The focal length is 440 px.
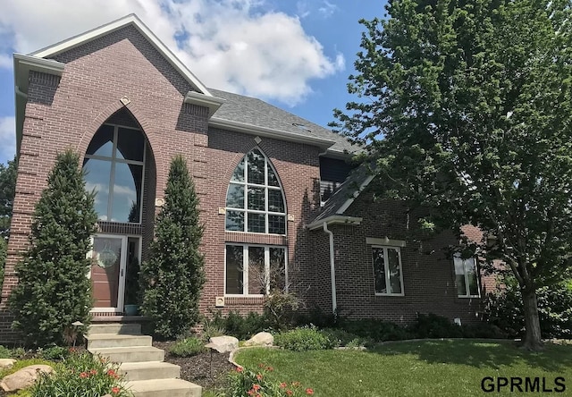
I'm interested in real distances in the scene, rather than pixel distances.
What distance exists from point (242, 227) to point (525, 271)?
28.3 feet

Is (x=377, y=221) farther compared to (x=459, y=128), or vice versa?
(x=377, y=221)

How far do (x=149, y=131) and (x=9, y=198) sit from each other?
39.8 meters

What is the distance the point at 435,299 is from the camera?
1633 cm

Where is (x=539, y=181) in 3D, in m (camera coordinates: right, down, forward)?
(6.67, -0.46, 11.66)

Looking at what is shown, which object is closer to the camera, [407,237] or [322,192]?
[407,237]

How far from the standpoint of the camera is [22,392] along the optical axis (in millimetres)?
6625

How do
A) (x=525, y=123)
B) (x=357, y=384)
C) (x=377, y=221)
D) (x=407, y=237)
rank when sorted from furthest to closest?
(x=377, y=221), (x=407, y=237), (x=525, y=123), (x=357, y=384)

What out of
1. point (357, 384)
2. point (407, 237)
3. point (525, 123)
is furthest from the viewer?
point (407, 237)

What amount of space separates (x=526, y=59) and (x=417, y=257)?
25.4 ft

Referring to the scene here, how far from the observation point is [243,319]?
502 inches

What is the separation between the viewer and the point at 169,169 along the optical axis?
12.7 metres

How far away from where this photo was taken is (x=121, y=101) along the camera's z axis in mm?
12789

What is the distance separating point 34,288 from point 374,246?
34.8 feet

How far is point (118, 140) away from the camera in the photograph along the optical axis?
13.8m

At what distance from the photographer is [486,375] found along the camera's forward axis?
895cm

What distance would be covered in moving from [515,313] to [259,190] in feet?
34.2

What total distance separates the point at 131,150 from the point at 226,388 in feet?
30.2

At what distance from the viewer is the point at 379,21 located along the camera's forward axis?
14086 mm

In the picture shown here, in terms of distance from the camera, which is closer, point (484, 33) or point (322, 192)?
point (484, 33)

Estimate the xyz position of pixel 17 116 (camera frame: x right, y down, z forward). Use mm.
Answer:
(-8824, -2687, 14555)

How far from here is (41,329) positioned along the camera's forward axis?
367 inches

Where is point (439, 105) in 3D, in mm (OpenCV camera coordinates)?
(3984, -2428, 11516)
